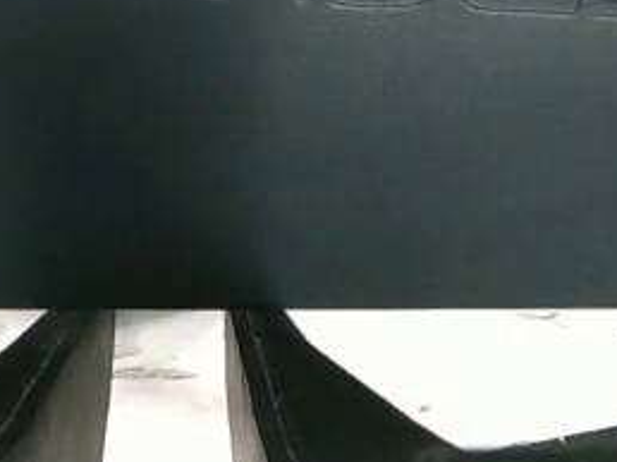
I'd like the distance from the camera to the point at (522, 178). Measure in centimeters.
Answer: 11.3 cm
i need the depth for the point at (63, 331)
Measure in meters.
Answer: 0.110 m
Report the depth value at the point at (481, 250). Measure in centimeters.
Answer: 12.1 cm
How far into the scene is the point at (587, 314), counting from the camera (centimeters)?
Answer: 17.2 cm
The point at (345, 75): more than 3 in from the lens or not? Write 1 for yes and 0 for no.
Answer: 1
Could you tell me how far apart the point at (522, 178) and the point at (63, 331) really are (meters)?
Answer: 0.057 m
